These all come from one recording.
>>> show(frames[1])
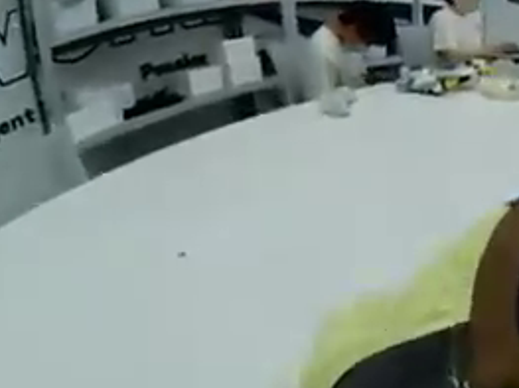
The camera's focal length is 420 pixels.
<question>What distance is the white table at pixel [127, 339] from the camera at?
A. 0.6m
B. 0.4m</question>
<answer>B.</answer>
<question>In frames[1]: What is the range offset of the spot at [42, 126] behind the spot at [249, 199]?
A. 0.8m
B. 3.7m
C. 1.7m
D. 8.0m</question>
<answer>C.</answer>
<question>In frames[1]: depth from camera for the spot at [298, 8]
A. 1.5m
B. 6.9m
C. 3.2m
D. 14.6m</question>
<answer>C.</answer>
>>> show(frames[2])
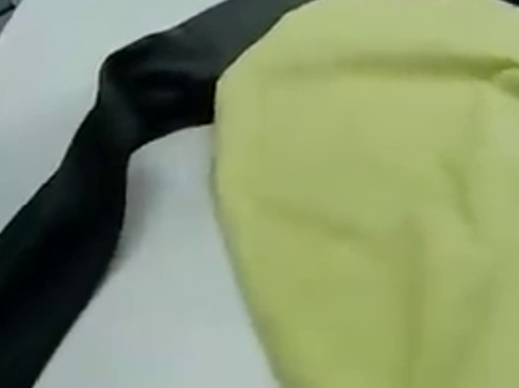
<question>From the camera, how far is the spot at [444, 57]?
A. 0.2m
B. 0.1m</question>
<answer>A.</answer>
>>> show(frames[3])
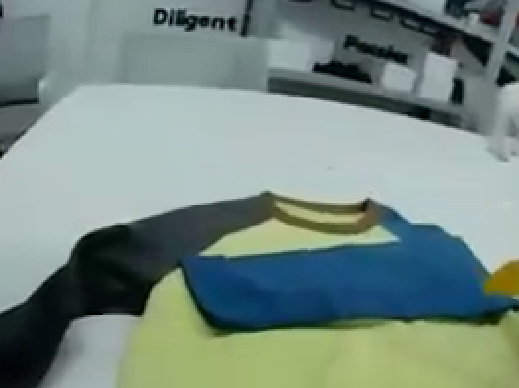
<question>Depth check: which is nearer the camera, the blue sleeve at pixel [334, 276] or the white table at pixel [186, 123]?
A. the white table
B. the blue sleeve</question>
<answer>B.</answer>
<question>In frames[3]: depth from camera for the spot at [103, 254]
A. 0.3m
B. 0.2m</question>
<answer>A.</answer>
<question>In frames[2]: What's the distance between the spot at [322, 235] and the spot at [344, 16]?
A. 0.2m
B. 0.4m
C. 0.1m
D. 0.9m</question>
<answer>A.</answer>
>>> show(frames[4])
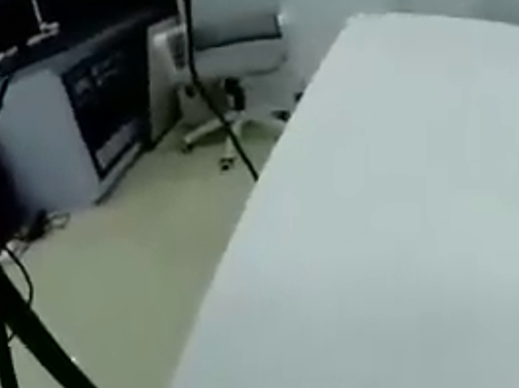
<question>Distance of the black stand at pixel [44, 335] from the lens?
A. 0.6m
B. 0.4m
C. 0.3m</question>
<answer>B.</answer>
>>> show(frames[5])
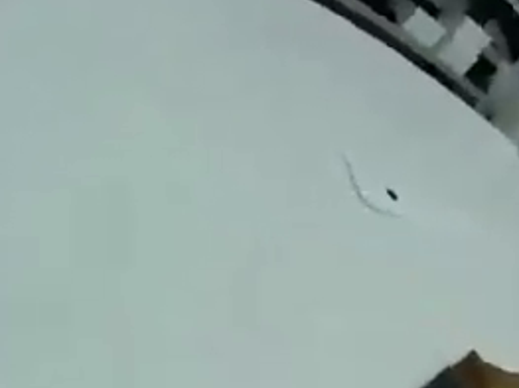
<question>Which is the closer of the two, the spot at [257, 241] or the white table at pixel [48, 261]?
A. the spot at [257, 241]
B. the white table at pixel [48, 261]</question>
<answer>B.</answer>
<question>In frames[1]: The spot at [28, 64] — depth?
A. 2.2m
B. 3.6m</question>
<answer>A.</answer>
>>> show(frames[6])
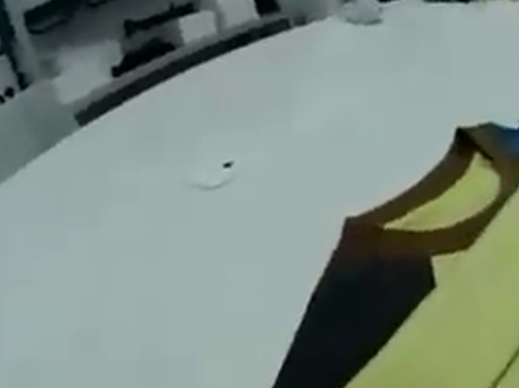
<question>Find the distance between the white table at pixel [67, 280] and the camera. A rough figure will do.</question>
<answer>0.3m</answer>
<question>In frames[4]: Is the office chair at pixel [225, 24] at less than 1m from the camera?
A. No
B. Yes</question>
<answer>A.</answer>
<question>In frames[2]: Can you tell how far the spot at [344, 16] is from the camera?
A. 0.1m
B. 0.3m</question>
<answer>B.</answer>
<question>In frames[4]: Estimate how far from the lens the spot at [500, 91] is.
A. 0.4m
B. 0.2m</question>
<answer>A.</answer>
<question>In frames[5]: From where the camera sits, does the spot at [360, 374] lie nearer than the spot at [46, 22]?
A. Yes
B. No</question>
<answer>A.</answer>
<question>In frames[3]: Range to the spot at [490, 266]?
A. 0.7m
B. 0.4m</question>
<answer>B.</answer>
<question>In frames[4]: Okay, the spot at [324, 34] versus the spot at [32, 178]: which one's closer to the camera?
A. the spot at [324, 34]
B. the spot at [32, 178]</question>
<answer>B.</answer>
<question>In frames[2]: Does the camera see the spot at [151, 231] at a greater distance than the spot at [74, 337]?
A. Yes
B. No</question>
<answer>A.</answer>
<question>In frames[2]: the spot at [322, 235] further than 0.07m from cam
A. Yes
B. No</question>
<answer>A.</answer>
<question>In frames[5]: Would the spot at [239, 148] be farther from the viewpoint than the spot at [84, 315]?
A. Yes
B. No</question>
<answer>A.</answer>
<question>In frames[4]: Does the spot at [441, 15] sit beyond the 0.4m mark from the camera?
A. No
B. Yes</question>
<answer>B.</answer>
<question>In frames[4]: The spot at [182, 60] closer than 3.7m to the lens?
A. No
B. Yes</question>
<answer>B.</answer>
